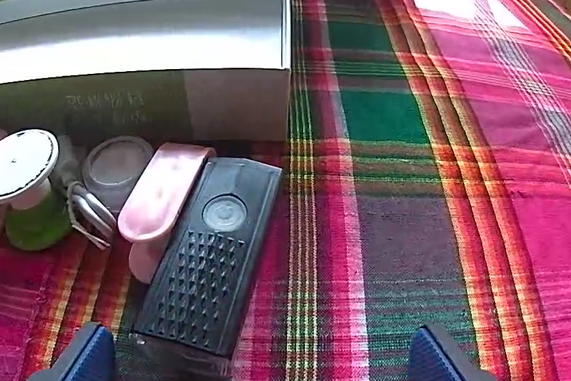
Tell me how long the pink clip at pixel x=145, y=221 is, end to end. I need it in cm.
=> 4.3 centimeters end to end.
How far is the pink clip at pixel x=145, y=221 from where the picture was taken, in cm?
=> 11.9 centimeters, roughly.
